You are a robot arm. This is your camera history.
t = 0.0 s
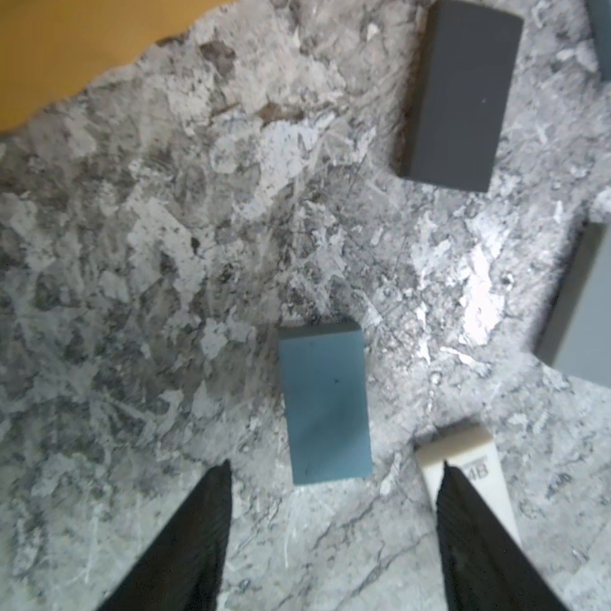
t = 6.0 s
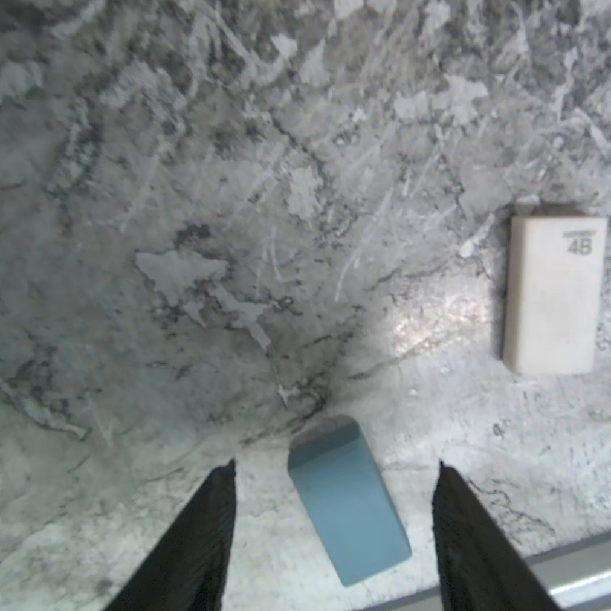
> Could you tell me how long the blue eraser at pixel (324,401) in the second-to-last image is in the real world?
The estimated length of the blue eraser at pixel (324,401) in the second-to-last image is 4.6 cm.
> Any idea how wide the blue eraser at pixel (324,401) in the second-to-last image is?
The span of the blue eraser at pixel (324,401) in the second-to-last image from edge to edge is 2.4 cm.
